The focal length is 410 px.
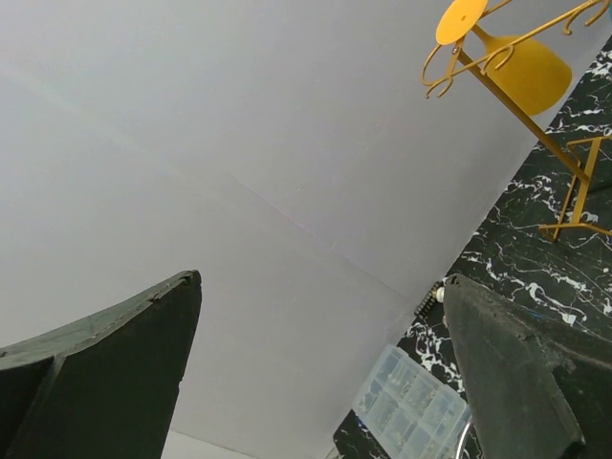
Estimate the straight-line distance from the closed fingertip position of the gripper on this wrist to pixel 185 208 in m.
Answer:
0.517

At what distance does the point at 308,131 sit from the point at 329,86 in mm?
76

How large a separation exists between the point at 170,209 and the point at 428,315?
48.3 cm

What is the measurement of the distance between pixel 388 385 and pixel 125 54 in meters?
0.637

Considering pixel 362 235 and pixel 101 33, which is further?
pixel 362 235

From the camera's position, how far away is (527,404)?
0.282 ft

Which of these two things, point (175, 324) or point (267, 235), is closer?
point (175, 324)

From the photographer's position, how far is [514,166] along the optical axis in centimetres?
75.9

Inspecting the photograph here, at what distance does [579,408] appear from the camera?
6.8 centimetres

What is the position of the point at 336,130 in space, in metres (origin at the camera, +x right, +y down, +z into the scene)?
(0.049, -0.157, 0.656)

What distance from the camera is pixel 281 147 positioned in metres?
0.641

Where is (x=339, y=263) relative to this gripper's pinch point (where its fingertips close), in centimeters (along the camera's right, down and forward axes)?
(5.4, 4.0, 56.5)

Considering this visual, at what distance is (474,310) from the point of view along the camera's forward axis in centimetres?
11.7

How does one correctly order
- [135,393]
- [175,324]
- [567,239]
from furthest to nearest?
[567,239] → [175,324] → [135,393]

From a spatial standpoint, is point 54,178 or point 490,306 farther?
point 54,178

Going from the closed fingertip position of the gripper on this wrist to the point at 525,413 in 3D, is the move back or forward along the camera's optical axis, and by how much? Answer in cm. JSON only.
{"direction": "back", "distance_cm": 6.2}

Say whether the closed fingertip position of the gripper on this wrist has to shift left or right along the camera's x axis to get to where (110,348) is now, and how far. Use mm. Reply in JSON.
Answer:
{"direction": "left", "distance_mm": 47}

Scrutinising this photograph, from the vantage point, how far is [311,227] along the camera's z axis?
68.4 cm

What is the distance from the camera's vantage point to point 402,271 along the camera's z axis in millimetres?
749

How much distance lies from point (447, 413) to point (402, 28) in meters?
0.588

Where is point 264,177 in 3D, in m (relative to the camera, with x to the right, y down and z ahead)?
(-0.063, -0.080, 0.646)

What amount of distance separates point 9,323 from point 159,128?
35.1 centimetres

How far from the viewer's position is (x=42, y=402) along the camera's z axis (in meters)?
0.069

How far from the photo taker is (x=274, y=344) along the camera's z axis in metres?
0.721

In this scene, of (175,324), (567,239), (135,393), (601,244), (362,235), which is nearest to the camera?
(135,393)

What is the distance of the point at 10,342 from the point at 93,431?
66.1cm

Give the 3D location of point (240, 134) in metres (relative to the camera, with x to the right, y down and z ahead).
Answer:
(-0.096, -0.141, 0.622)
